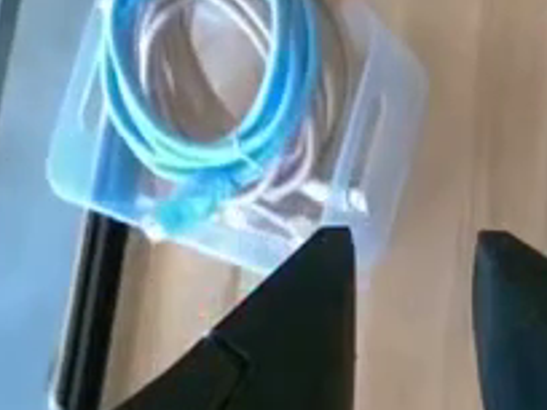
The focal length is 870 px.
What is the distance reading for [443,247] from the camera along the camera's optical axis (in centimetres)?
45.4

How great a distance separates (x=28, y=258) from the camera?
6.319ft

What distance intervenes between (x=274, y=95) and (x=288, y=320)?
1.066ft

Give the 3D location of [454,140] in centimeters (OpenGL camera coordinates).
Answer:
(9.7, 3.5, -45.9)

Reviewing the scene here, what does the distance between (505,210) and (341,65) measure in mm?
112

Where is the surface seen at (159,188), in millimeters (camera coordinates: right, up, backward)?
(-60, 9, -471)

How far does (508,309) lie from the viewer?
0.086m

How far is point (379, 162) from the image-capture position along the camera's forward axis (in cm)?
44.0

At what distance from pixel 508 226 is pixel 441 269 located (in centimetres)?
4.3

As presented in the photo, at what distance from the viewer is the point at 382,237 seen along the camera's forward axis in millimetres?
471

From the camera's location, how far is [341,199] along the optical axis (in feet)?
1.378

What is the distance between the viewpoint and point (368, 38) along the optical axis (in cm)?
40.5

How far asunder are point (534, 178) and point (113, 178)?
231 mm

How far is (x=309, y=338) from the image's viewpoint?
7.6 cm

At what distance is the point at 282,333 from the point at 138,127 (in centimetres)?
38.4

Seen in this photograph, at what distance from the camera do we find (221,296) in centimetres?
53.2

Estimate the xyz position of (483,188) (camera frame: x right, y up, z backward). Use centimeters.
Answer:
(11.0, 0.9, -44.5)
